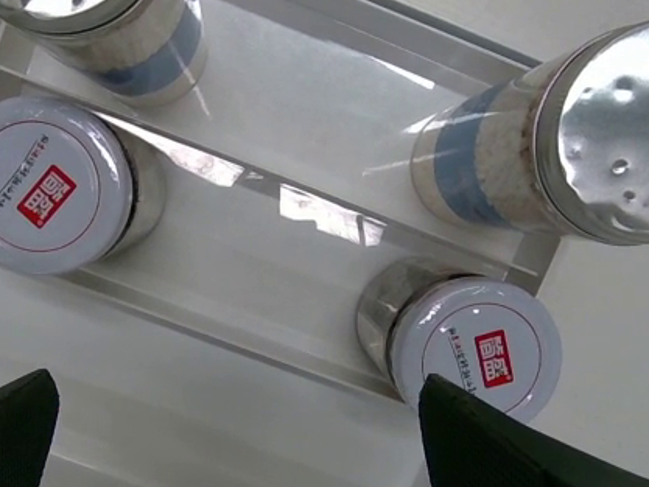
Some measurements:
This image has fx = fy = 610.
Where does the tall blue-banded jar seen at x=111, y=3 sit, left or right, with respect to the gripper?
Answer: left
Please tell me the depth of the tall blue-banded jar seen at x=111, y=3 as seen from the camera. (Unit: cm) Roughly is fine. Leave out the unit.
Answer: 15
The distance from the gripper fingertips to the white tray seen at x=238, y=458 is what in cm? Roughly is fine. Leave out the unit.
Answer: 19
